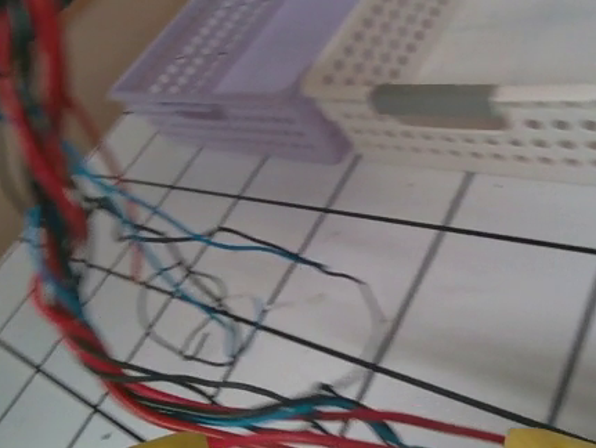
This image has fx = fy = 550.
how far away is the surface at (101, 21) from the surface at (408, 168)
[A] 93 centimeters
[B] 56 centimeters
[C] 34 centimeters
[D] 153 centimeters
B
How much greater is the camera distance to the surface at (101, 21) than to the surface at (257, 386)?
[A] 122 centimeters
[B] 86 centimeters
[C] 43 centimeters
[D] 61 centimeters
C
How far away does the surface at (408, 168) sit from the point where this was shot?
[A] 56 centimeters
[B] 39 centimeters
B
distance from camera to the surface at (100, 239)?
[A] 117 centimeters
[B] 246 centimeters
[C] 56 centimeters
[D] 518 centimeters
C
I need to know: is the surface at (8, 60) nearer the camera than the surface at (375, 130) is?
[A] Yes
[B] No
A
